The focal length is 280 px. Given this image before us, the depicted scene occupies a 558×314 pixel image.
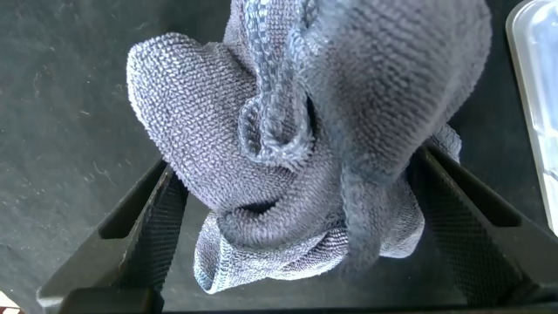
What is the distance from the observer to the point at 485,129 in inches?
4.70

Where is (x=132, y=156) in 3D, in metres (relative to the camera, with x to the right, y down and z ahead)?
(-0.072, 0.000, 0.142)

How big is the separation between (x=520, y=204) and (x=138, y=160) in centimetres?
19.3

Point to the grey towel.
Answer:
(304,131)

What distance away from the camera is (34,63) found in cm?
11.9

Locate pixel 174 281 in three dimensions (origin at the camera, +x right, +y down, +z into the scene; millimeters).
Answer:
(-72, 91, 204)

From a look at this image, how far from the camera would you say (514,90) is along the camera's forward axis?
0.356 ft

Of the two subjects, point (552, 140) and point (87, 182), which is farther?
point (87, 182)

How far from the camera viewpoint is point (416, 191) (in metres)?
0.11

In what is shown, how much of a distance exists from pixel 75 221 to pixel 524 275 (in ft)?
0.70

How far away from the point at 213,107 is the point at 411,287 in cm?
17.7

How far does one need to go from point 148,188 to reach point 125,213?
0.036 ft

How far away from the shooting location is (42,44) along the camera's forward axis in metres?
0.12

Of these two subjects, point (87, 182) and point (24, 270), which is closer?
point (87, 182)

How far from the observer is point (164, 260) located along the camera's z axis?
9.0cm

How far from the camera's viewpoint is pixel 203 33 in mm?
107

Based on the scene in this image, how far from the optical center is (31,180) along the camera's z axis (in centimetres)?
16.0

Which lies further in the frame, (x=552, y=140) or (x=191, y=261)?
(x=191, y=261)
